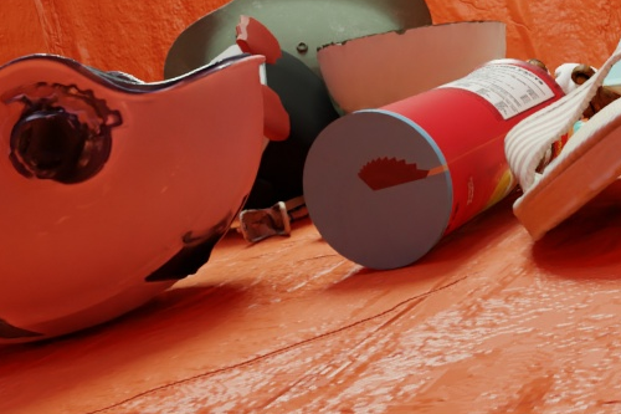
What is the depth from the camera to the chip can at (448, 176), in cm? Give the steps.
Edges: (322, 238), (549, 73)
True span across the line of sight ~ 16.3 cm
Span in the image = sqrt((549 - 322)**2 + (238 - 73)**2) = 281 px
Focal length ~ 1140 px
Distance = focal length * true span / span in the image = 1140 * 16.3 / 281 = 66.1 cm
